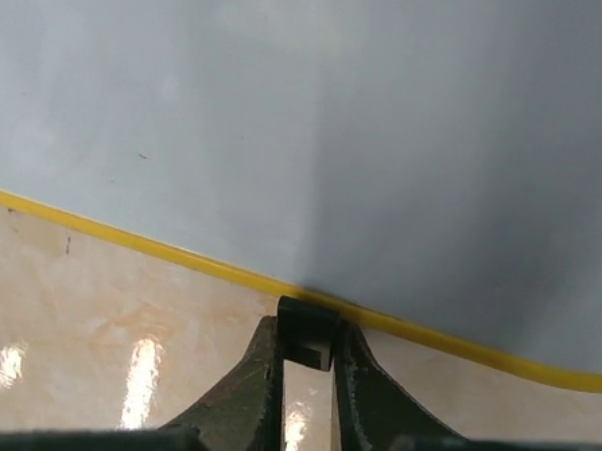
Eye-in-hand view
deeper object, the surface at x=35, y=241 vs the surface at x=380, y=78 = The surface at x=35, y=241.
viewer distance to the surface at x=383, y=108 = 12.5 cm.
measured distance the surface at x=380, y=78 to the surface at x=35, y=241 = 12.8 cm.
